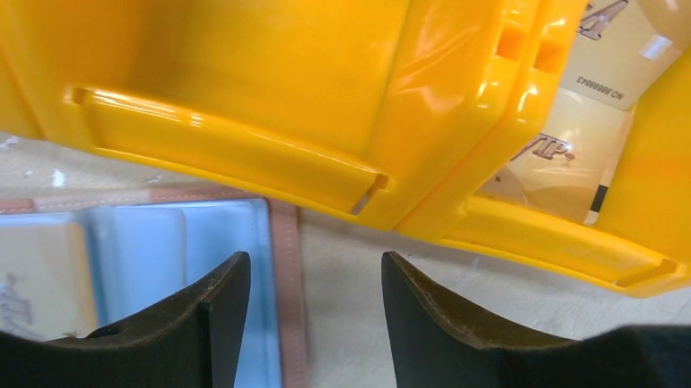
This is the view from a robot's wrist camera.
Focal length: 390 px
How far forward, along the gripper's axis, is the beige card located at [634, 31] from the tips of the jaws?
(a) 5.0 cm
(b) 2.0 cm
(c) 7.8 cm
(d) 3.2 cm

c

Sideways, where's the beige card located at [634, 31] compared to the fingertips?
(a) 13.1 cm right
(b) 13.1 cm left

a

